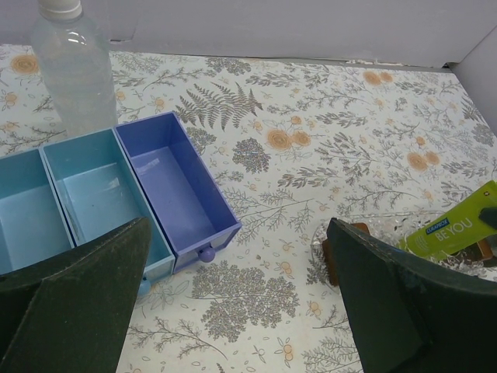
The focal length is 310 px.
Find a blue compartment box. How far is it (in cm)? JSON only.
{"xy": [199, 223], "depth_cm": 38.5}
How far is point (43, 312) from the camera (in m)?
0.070
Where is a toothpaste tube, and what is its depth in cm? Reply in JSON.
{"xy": [470, 221], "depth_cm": 30.2}
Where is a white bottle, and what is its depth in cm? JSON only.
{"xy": [70, 44], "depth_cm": 25.8}
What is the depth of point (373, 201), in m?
0.475
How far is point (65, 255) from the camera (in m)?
0.095
